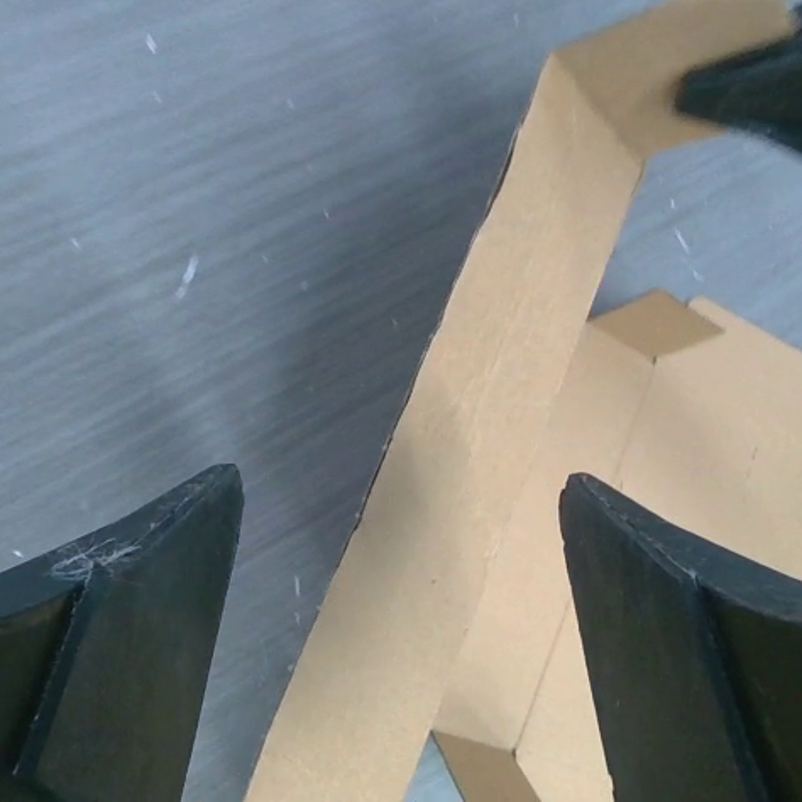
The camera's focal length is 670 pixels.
Input: how far left or right do the fingers have to go to be in line with the cardboard near (445,625)
I need it in cm.
Output: 1.5cm right.
